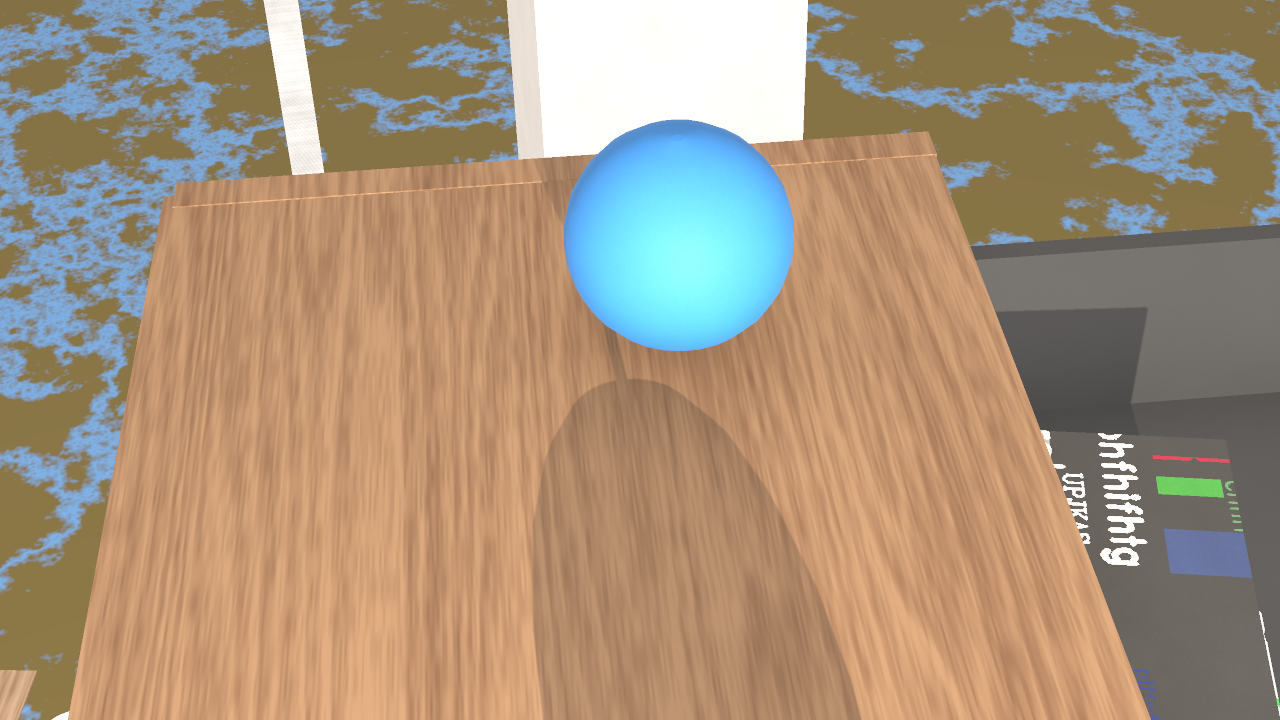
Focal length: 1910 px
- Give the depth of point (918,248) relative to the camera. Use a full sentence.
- The camera depth at point (918,248) is 0.602 m.
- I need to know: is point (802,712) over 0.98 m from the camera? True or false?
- false
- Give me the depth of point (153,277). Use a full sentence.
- Looking through the camera, point (153,277) is about 0.600 m away.
